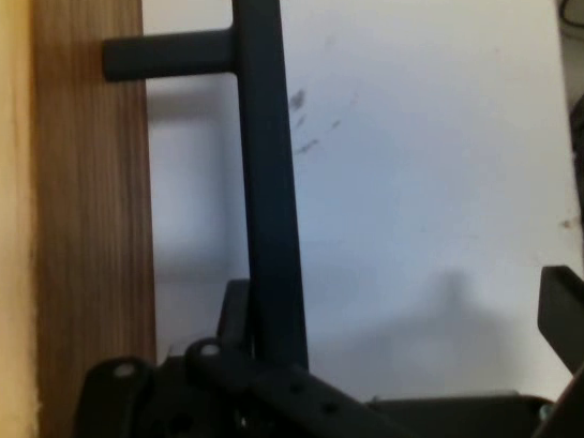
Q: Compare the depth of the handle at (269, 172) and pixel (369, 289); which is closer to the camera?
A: handle at (269, 172)
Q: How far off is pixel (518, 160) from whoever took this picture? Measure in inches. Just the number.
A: 10.0
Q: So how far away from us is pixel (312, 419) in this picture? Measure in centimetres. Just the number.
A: 10.6
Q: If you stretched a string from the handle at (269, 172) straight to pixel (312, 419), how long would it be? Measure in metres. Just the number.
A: 0.092
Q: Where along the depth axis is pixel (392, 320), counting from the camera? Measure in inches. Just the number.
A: 9.7
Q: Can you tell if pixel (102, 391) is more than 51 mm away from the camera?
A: yes
